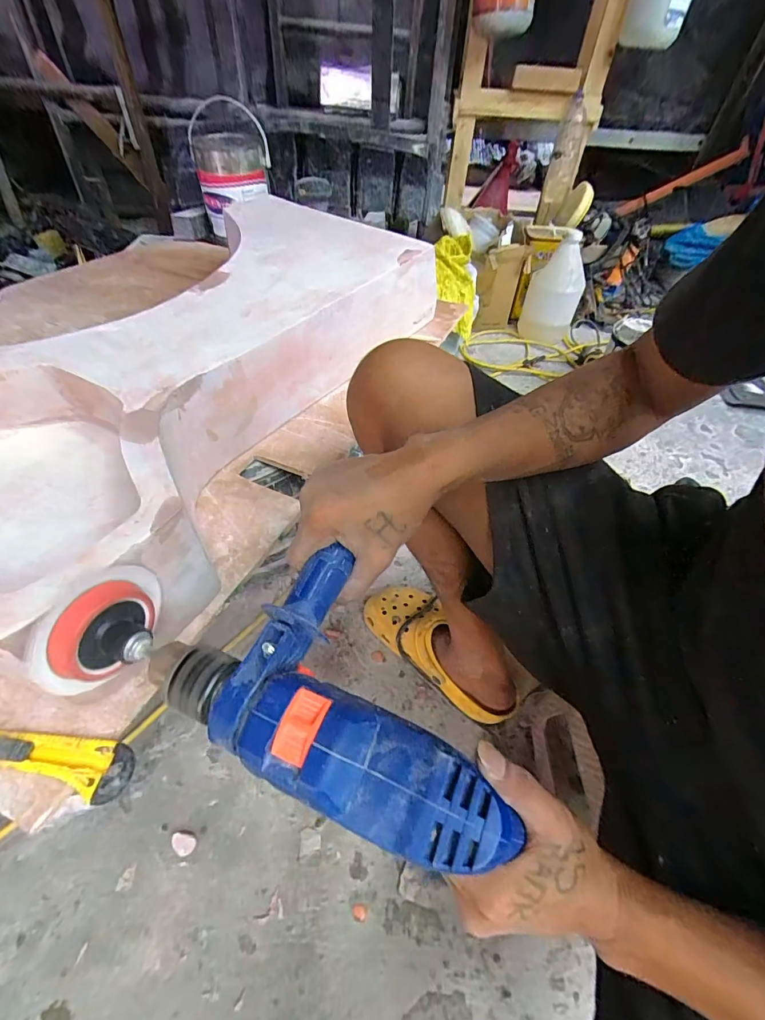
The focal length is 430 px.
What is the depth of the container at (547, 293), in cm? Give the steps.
Endpoints: (576, 230), (538, 343)
Physical size ~ 35.4 cm
Size in pixels = sqrt((576 - 538)**2 + (343 - 230)**2) = 119 px
Distance = focal length * physical size / size in pixels = 430 * 35.4 / 119 = 127.9 cm
